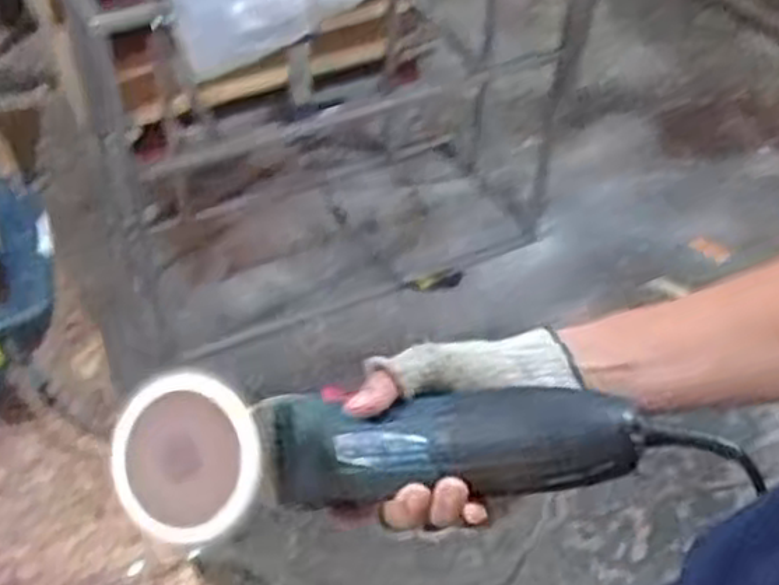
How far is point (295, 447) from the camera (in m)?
0.497
